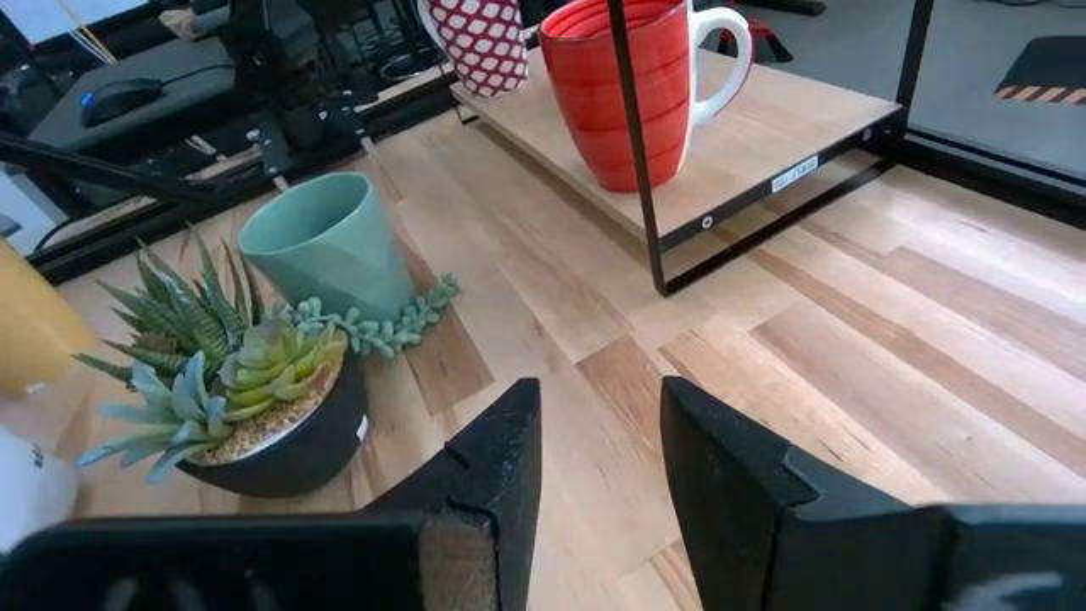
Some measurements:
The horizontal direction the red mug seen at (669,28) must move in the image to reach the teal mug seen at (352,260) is left.
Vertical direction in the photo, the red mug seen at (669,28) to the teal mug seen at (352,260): down.
